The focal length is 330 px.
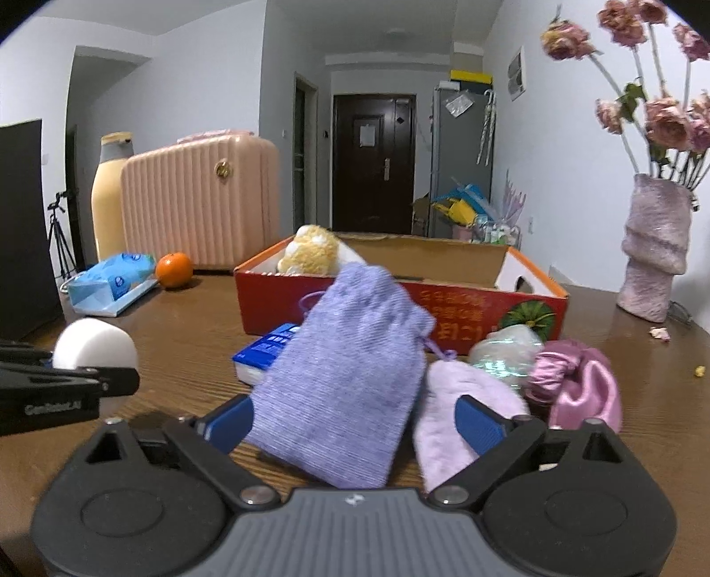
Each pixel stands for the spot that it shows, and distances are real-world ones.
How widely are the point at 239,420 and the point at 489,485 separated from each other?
92 mm

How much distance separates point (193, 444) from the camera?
0.072m

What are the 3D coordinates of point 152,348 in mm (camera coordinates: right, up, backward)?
(-218, -30, -305)

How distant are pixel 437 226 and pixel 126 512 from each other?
306.9cm

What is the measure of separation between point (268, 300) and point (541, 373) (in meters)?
0.248

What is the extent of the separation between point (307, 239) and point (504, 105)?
8.384 feet

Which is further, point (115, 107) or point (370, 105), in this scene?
point (370, 105)

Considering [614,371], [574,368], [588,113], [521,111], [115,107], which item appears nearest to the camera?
[574,368]

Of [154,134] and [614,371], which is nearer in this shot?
[614,371]

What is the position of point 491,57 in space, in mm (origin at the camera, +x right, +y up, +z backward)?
(1259, 2446, -2140)

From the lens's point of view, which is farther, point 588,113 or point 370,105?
point 370,105

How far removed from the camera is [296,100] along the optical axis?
312.5 centimetres

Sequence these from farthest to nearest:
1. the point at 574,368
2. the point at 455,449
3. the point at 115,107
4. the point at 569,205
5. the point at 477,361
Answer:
1. the point at 115,107
2. the point at 569,205
3. the point at 477,361
4. the point at 574,368
5. the point at 455,449

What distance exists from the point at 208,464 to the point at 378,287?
6.63 inches

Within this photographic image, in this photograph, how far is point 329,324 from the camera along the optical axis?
0.660 feet

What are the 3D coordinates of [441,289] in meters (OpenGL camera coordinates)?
(0.074, 0.027, -0.280)

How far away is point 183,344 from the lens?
0.318 m

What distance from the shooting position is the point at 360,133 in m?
4.197

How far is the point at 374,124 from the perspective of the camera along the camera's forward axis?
411.0 centimetres

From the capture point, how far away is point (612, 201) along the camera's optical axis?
790 mm

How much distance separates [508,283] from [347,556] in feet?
1.518

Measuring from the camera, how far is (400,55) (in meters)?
3.344

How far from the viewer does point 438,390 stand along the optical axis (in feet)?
0.602
